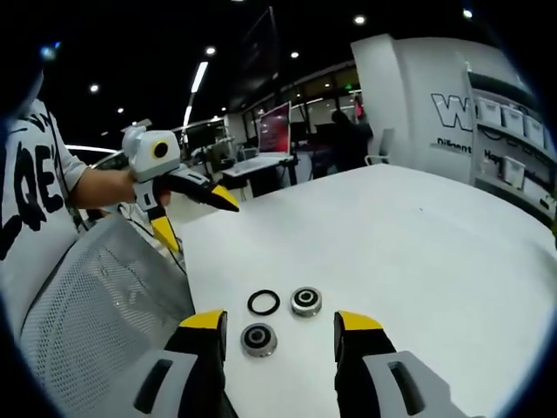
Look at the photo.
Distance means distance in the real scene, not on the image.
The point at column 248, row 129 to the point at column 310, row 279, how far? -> 196.0 inches.
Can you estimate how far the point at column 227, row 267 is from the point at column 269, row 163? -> 18.9 inches.
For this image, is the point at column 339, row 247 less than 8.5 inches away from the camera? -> No.
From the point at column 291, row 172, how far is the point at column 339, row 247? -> 24.0 inches.
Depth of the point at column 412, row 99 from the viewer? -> 48.2 inches.
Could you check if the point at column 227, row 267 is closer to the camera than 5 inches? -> No.
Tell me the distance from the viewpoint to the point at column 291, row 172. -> 34.1 inches.
